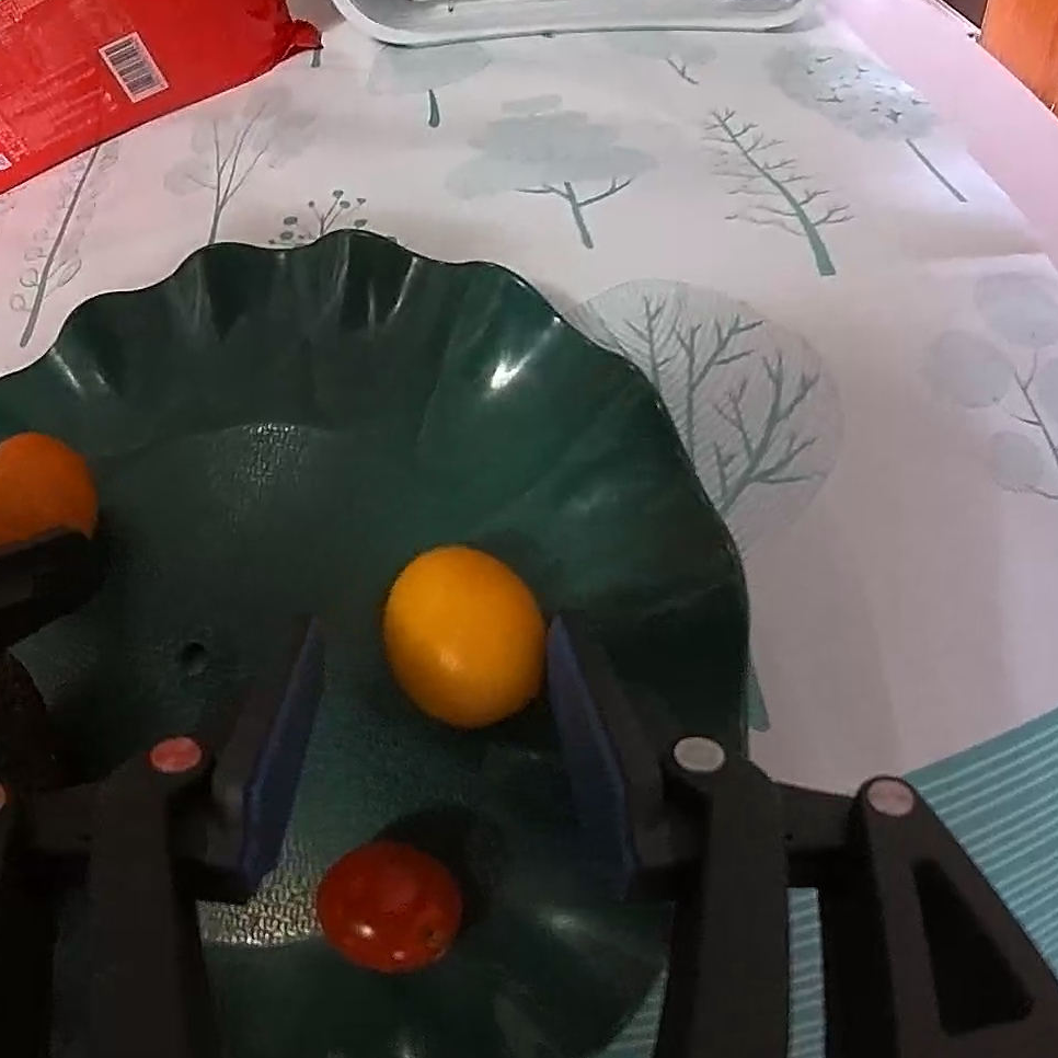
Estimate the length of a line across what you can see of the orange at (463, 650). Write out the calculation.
True span ≈ 3.5 cm
Opposite edges: (463, 545), (463, 726)
Span in the image = 726 - 545 = 181 px
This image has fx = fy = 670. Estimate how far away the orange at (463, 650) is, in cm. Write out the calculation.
Depth = focal length × true span / span in the image = 670 × 3.5 / 181 = 13.0 cm
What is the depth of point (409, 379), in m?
0.172
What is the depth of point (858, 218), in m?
0.189
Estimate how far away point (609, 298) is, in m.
0.190
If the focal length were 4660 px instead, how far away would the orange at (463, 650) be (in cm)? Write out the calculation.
Depth = focal length × true span / span in the image = 4660 × 3.5 / 181 = 90.1 cm
